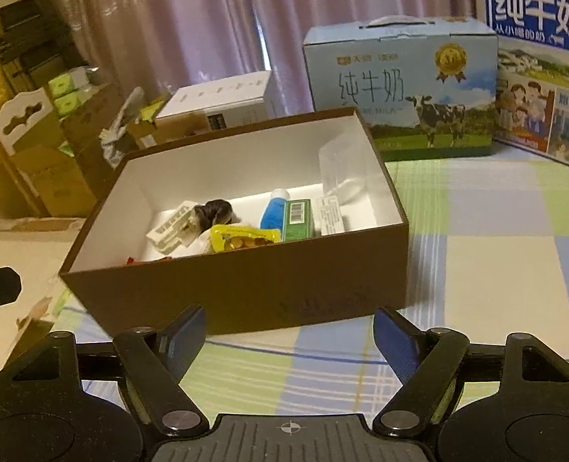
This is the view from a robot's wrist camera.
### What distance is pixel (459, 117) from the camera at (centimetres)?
48.6 centimetres

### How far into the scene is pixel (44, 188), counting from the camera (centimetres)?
112.0 centimetres

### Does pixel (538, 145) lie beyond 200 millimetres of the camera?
Yes

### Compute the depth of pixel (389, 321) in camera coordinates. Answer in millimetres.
114 millimetres

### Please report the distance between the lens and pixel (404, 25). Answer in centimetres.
45.8 centimetres

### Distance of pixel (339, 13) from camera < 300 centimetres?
Yes

